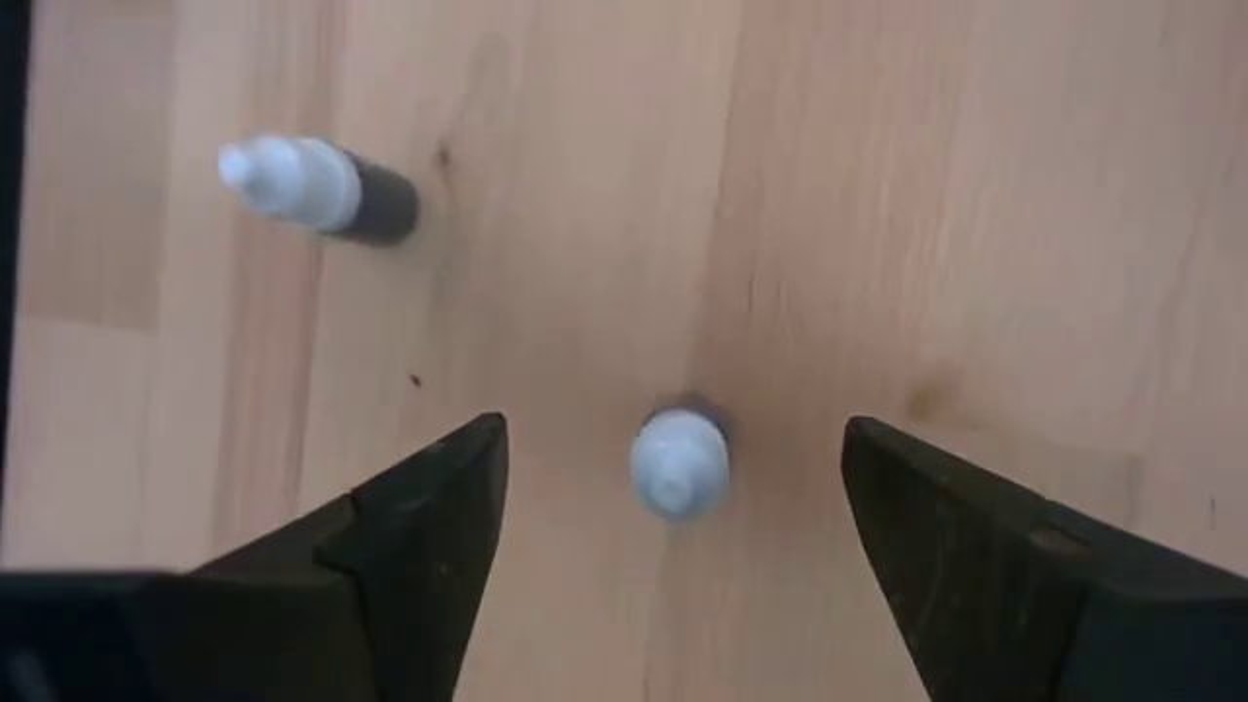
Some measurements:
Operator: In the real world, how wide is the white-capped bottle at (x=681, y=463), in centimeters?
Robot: 1.8 centimeters
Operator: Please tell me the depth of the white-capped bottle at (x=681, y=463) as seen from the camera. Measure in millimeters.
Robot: 101 millimeters
